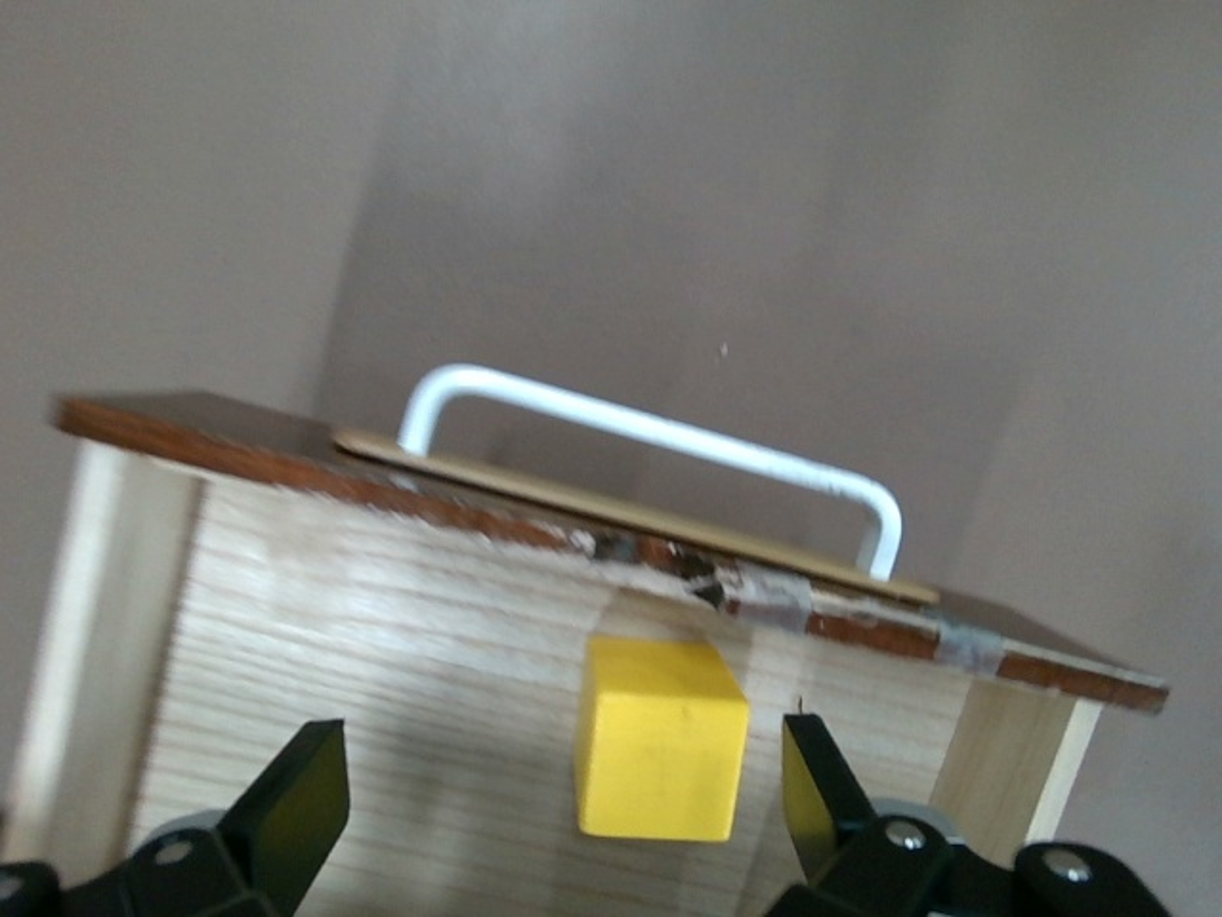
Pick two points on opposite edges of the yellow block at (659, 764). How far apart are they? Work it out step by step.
True size ~ 6.3 cm
Opposite edges: (655, 837), (667, 642)
Size in pixels = sqrt((667 - 655)**2 + (837 - 642)**2) = 195 px
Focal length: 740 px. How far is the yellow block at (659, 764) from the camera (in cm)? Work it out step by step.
Depth = focal length * true size / size in pixels = 740 * 6.3 / 195 = 23.9 cm
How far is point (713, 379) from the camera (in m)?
0.375
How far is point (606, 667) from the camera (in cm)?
23.8
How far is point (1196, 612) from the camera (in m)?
0.425
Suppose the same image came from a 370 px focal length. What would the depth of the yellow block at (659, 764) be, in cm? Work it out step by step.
Depth = focal length * true size / size in pixels = 370 * 6.3 / 195 = 12.0 cm
